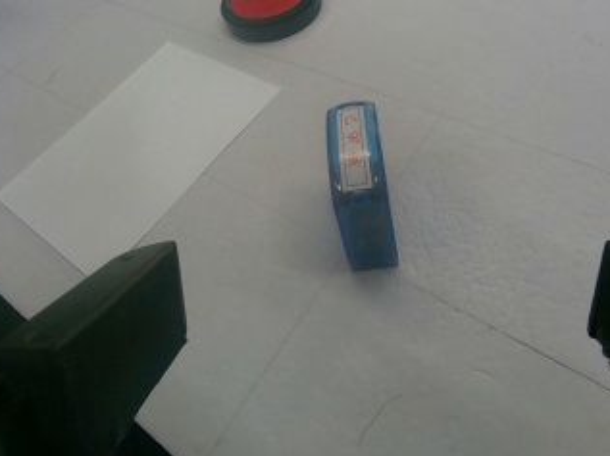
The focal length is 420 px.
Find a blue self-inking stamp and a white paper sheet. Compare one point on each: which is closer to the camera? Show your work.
Blue self-inking stamp: at (358, 179), depth ≈ 14.0 cm
White paper sheet: at (101, 187), depth ≈ 23.6 cm
Compare the depths: 14.0 < 23.6
Closer to the camera: blue self-inking stamp
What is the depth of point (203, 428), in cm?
16.5
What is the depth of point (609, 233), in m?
0.176
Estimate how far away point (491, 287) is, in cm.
17.3
